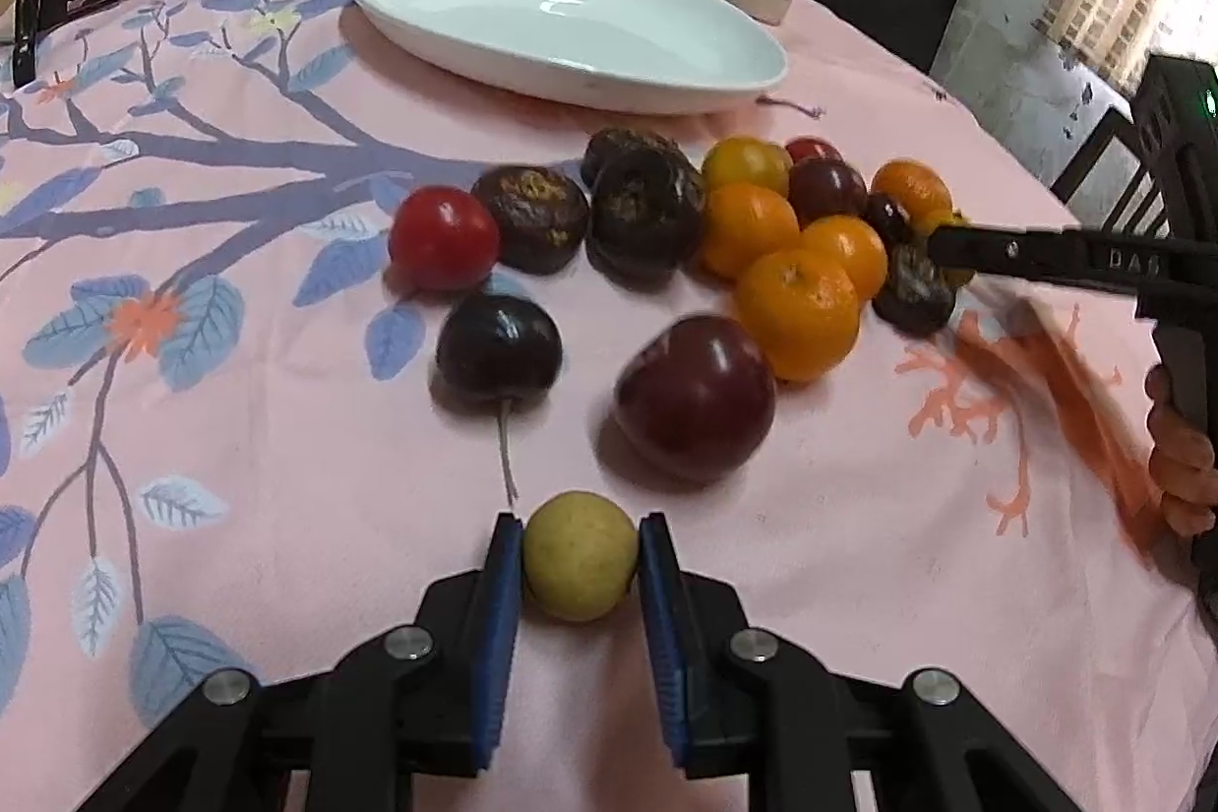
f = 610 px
**Question:** If paper is unrolled rightward across the image from beyond both, which of the dark red plum or the dark cherry at [500, 347] vanishes under it second?
(A) the dark cherry
(B) the dark red plum
**Answer:** (B)

**Question:** Using pixel coordinates with the origin at the top-left corner, does the dark cherry at [500, 347] have a smaller x value than the dark red plum?
(A) yes
(B) no
**Answer:** (A)

